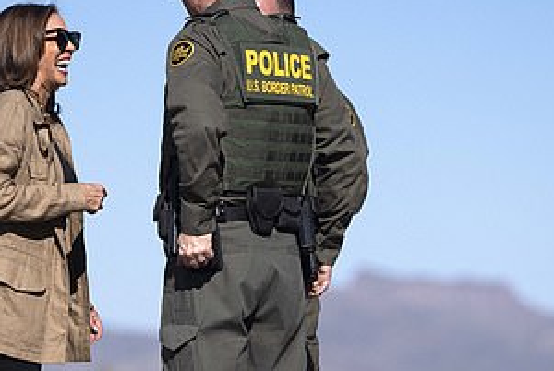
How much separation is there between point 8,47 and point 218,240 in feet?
3.55

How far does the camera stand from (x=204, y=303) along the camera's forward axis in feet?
43.3

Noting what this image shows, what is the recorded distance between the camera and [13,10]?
44.7 feet

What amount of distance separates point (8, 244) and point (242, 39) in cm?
108

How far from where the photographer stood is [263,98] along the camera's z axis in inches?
519

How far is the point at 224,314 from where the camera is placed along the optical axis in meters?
13.2

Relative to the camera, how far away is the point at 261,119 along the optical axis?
13.2 m

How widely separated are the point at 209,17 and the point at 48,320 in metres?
1.19

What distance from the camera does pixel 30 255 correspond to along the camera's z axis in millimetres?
13416

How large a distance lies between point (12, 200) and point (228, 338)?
0.89 metres

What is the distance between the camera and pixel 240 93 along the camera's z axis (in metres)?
13.1

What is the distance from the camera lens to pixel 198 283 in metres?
13.2

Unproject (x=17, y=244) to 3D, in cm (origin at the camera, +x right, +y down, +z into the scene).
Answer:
(-90, 20, 1339)

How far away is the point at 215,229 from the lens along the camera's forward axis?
13.1 m

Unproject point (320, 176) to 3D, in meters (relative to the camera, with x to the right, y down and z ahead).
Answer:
(0.16, -0.03, 13.90)

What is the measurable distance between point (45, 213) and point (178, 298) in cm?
55

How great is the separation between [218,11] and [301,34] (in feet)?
1.40

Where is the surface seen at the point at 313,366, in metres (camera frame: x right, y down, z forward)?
(0.13, 0.68, 14.43)
